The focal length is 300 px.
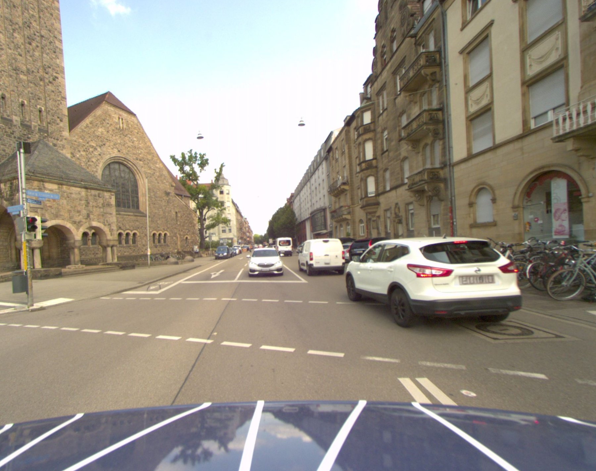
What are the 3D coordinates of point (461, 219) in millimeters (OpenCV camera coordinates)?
(9286, -882, 18934)

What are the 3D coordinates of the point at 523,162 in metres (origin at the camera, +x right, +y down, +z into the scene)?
(9.72, -3.12, 14.75)

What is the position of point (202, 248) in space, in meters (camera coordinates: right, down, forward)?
(-17.76, 2.46, 53.27)

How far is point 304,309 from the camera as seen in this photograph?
7.77 meters

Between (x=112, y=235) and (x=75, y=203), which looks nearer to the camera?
(x=75, y=203)

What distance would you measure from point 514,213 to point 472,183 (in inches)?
128

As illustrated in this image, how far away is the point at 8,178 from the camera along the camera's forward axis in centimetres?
1740

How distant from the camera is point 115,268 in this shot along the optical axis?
22.0 meters

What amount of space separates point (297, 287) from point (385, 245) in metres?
6.89

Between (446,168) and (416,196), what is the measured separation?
9.54 ft

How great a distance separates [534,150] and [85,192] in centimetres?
2695

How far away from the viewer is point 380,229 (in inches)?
1239

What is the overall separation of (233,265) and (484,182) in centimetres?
1858

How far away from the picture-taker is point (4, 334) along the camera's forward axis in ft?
20.7

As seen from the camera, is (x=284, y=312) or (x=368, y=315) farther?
(x=284, y=312)

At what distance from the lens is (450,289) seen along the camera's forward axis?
4343mm

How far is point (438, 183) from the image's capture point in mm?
20235

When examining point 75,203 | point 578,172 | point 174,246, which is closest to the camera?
point 578,172

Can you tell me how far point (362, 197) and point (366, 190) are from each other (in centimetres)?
120

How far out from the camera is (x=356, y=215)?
37.9 meters

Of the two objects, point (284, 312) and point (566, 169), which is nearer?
point (284, 312)

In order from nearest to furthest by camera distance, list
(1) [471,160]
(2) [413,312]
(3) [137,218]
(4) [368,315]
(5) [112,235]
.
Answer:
(2) [413,312]
(4) [368,315]
(1) [471,160]
(5) [112,235]
(3) [137,218]

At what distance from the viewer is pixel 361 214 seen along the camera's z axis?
36.3 meters
